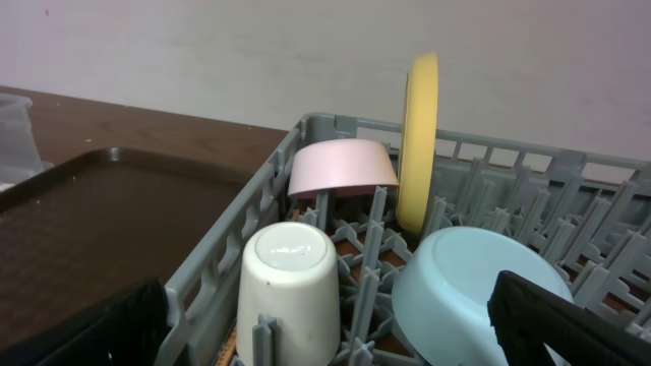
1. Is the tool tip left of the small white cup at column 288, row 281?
no
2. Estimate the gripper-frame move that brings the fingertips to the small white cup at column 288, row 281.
19mm to the left / 55mm down / 72mm forward
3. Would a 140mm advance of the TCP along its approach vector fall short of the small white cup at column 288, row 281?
no
